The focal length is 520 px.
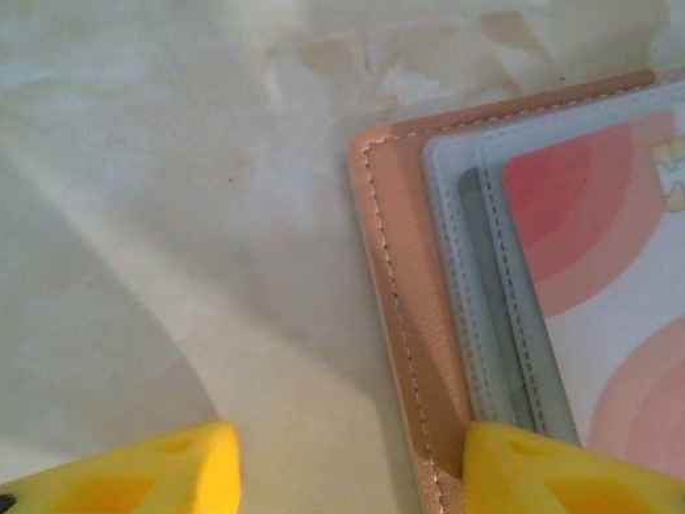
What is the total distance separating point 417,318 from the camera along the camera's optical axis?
0.319 feet

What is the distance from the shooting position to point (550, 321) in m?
0.091

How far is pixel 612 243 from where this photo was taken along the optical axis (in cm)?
9.0

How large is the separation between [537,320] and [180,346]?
0.064 metres

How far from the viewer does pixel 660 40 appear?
0.342ft

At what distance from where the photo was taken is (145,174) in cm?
9.5

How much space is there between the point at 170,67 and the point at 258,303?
4.7 cm

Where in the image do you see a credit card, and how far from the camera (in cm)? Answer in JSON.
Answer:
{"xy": [652, 266], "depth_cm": 9.0}

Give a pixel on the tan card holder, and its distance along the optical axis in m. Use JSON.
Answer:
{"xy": [397, 253], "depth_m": 0.098}

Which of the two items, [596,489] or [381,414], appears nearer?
[596,489]

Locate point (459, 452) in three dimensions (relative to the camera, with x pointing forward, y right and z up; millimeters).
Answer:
(96, 22, -37)

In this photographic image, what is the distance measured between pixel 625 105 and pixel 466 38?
0.034m

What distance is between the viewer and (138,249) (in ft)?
0.309

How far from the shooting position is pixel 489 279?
96 mm

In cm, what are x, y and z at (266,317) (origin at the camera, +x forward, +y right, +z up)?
(9.5, -1.4, -1.1)

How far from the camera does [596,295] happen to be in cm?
9.0

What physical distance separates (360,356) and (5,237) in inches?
2.67

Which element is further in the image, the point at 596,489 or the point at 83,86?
the point at 83,86
